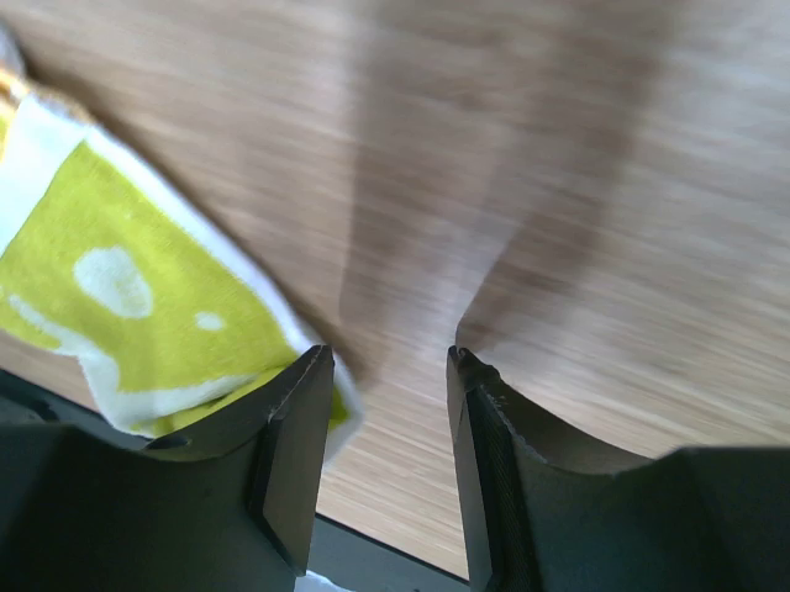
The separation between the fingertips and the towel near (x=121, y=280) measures 0.101 m.
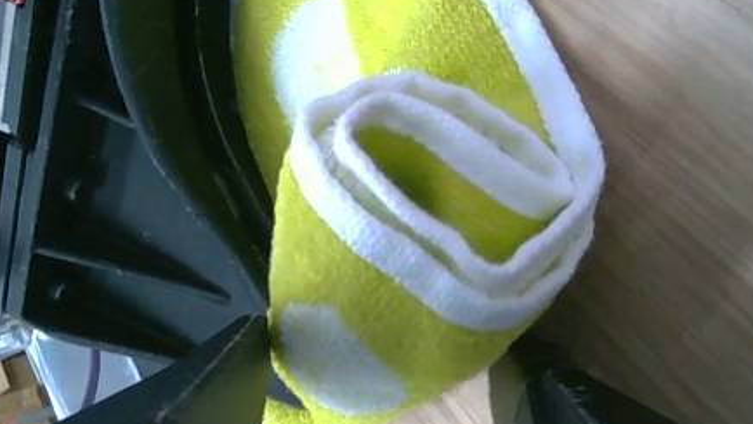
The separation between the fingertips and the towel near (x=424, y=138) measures 0.056 m.
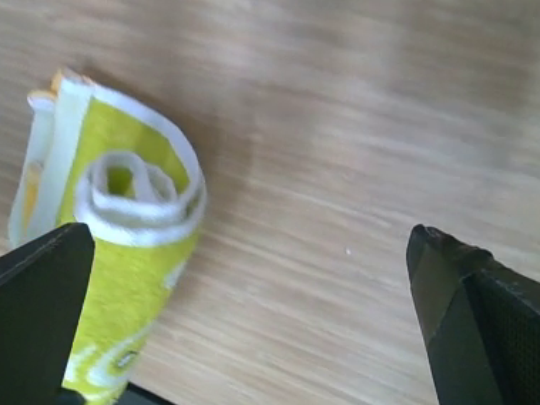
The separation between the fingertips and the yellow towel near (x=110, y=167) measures 0.098 m.
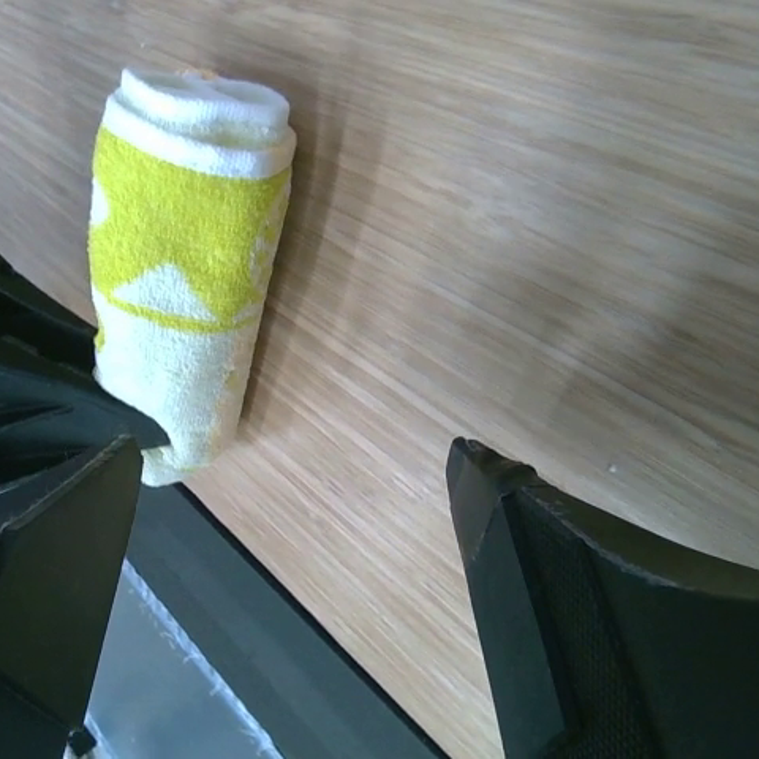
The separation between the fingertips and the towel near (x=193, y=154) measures 0.081 m.
